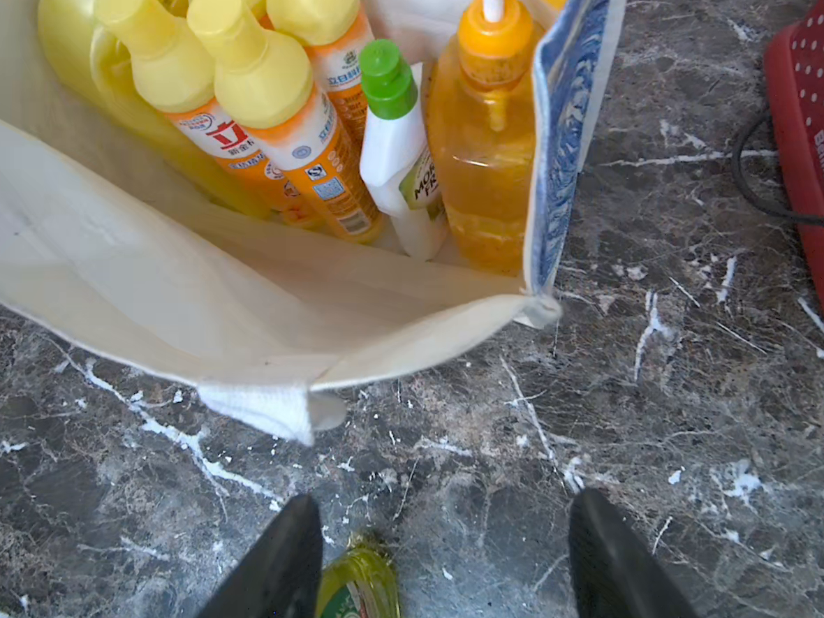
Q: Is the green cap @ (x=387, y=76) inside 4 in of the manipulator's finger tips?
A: No.
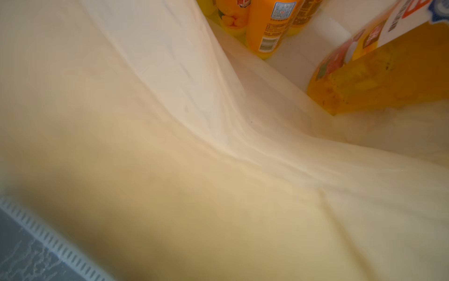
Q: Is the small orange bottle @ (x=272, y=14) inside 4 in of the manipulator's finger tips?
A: No.
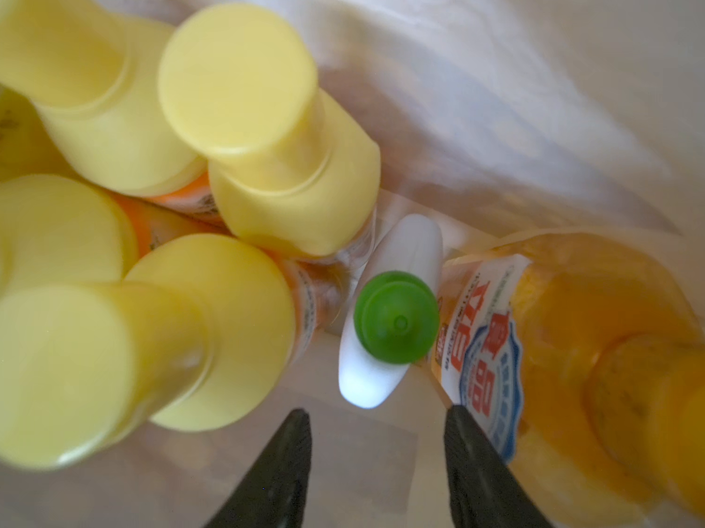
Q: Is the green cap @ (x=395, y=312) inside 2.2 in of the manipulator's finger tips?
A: Yes.
